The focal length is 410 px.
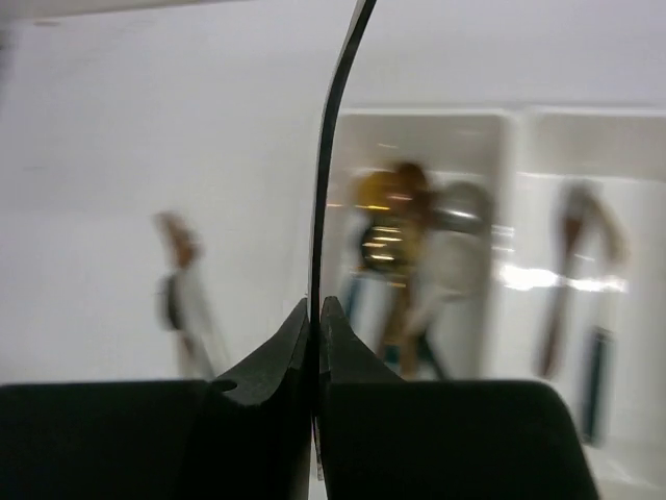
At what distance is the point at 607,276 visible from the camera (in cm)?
32.7

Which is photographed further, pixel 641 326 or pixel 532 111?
pixel 641 326

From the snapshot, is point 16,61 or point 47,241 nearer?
point 47,241

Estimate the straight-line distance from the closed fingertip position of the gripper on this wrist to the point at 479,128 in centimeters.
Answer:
21.4

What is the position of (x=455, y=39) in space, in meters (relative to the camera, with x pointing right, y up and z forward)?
(0.118, 0.210, 0.400)

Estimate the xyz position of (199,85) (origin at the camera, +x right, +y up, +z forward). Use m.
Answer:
(-0.156, 0.192, 0.470)

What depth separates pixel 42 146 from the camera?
0.518 m

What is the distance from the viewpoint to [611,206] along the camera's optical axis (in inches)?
13.18

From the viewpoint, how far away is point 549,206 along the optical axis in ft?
1.138

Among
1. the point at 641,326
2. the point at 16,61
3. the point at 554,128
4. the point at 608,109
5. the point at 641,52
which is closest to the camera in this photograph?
the point at 608,109

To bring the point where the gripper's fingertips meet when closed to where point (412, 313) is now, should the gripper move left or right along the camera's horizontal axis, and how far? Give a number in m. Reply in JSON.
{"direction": "right", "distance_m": 0.068}

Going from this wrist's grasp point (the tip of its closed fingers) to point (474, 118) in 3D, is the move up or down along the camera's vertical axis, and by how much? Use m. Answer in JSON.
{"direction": "up", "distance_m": 0.114}

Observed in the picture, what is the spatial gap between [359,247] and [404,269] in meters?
0.042

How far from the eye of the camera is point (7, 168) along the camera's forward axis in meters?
0.527

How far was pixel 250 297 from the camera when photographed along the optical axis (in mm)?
409

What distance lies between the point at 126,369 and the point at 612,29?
57.2 centimetres

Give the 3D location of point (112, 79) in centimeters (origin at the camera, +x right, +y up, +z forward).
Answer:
(-27.6, 21.5, 50.6)

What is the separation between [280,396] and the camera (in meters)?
0.065

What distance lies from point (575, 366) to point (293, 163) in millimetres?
311

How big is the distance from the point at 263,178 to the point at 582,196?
0.296 metres

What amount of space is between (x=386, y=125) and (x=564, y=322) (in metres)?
0.213

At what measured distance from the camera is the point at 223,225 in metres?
0.431

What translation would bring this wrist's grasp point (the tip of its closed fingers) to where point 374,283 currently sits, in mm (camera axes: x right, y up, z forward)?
(41, -9, 226)

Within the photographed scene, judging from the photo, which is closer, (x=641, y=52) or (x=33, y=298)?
(x=641, y=52)

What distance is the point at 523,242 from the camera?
34.8 cm

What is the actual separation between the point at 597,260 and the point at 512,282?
68 mm

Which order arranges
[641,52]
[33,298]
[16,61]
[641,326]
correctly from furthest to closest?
[16,61] → [33,298] → [641,52] → [641,326]
